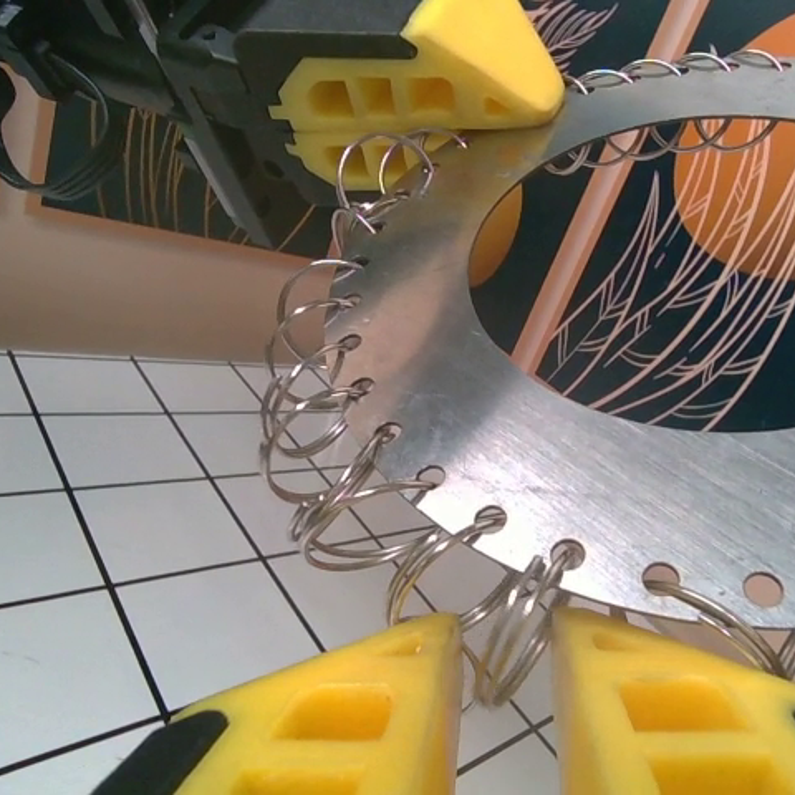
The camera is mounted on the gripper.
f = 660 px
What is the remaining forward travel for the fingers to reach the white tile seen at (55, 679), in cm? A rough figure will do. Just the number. 16
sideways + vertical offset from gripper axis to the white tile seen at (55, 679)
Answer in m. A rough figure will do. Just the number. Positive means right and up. [-0.23, -0.20]
